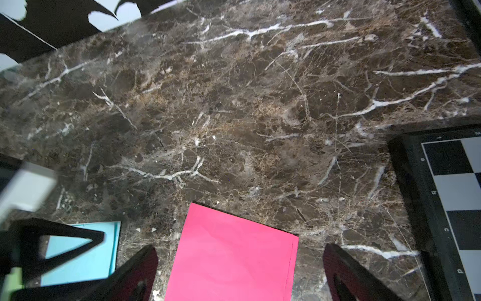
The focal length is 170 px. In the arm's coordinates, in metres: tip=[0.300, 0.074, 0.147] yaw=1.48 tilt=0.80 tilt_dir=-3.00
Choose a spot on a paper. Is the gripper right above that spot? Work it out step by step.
Paper: at (234, 262)
Where the gripper would land: (263, 229)
Offset right in the picture ~ -0.040 m
Offset up in the picture ~ -0.039 m
Picture right, in the arm's axes = (cos(yaw), sin(yaw)) = (cos(1.48), sin(1.48)) = (0.091, 0.996)
Picture up, in the arm's axes = (-sin(yaw), cos(yaw)) = (-0.996, 0.091)
Move = offset right * picture right + offset up * picture up = -0.040 * (0.091, 0.996) + (-0.039) * (-0.996, 0.091) = (0.035, -0.043) m
Goal = tip + move = (0.300, 0.074) + (0.035, -0.043) = (0.335, 0.031) m
Distance to move = sqrt(0.035**2 + (-0.043)**2) = 0.055 m
Lined up (within 0.02 m)? 0.055 >= 0.02, so no
